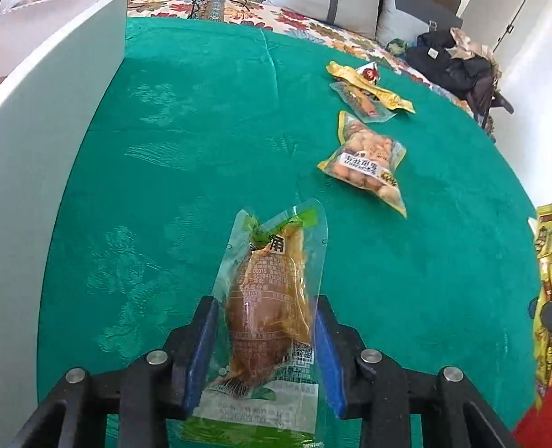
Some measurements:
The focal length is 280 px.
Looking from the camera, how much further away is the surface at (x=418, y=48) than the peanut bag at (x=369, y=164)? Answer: 79.1 centimetres
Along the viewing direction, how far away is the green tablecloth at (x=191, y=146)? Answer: 22.0 centimetres
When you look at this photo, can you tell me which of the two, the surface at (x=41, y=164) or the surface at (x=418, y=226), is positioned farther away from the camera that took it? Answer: The surface at (x=418, y=226)
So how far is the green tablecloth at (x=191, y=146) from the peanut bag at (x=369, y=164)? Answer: 15.7 centimetres
